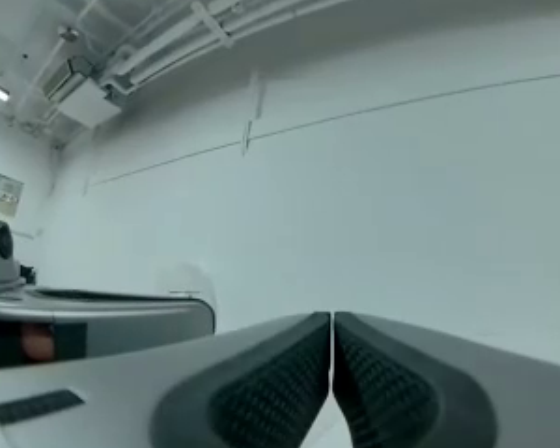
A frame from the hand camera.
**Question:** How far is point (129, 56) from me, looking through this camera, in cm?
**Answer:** 191.3 cm

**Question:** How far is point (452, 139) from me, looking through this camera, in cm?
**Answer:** 105.8 cm

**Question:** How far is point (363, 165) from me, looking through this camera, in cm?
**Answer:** 128.3 cm

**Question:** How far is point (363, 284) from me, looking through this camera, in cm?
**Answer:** 117.6 cm

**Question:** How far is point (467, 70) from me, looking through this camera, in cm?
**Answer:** 105.8 cm

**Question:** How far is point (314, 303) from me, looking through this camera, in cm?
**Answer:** 128.2 cm

